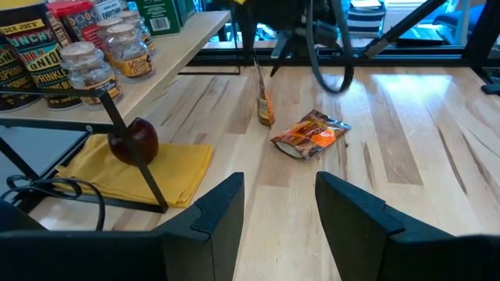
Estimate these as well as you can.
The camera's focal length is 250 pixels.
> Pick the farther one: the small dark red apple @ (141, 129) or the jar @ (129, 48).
the small dark red apple
